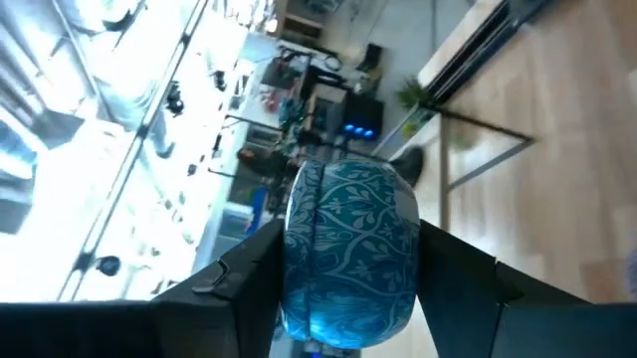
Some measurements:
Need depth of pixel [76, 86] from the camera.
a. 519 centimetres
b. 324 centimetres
b. 324 centimetres

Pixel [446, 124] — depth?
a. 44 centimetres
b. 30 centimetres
a. 44 centimetres

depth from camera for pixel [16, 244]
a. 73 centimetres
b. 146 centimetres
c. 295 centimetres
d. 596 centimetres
c. 295 centimetres

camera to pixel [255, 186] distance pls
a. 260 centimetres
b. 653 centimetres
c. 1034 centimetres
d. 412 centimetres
d. 412 centimetres

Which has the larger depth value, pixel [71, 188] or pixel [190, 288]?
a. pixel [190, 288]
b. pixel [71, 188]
b. pixel [71, 188]

